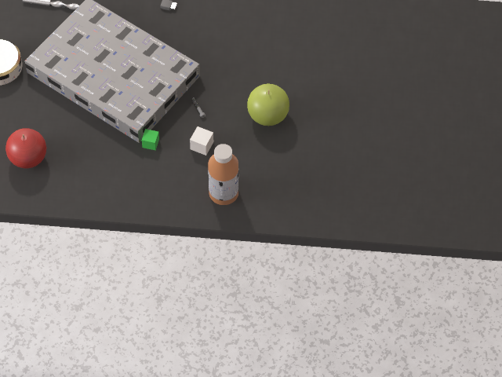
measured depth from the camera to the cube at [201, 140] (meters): 2.62
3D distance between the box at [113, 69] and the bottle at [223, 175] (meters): 0.33
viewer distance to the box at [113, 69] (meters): 2.69
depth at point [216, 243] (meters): 3.46
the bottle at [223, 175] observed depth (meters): 2.51
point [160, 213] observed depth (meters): 2.58
